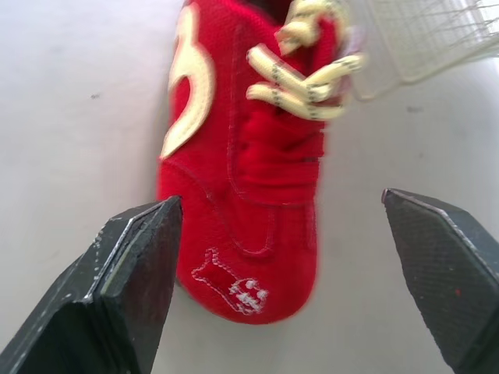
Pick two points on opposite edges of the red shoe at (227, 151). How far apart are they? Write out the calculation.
Physical span ~ 7.0 cm
Opposite edges: (164, 141), (319, 166)
Apparent span = sqrt((319 - 164)**2 + (166 - 141)**2) = 157 px
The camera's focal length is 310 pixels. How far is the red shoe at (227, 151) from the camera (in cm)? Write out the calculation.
Distance = focal length * physical span / apparent span = 310 * 7.0 / 157 = 13.8 cm
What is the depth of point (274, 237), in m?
0.128
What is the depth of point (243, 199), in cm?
12.8
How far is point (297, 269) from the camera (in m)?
0.131
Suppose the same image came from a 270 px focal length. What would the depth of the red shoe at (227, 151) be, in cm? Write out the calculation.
Distance = focal length * physical span / apparent span = 270 * 7.0 / 157 = 12.0 cm
